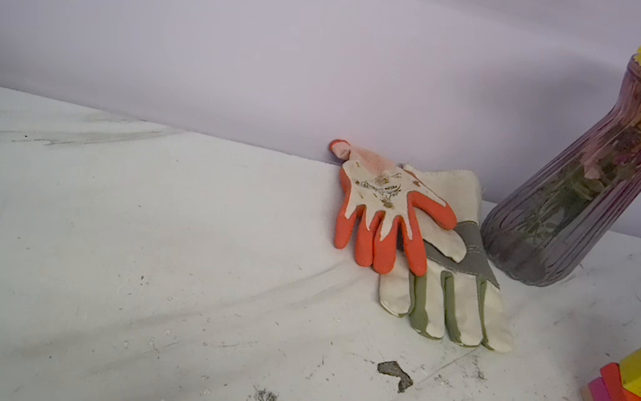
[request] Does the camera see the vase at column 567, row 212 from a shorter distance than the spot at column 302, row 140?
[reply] Yes.
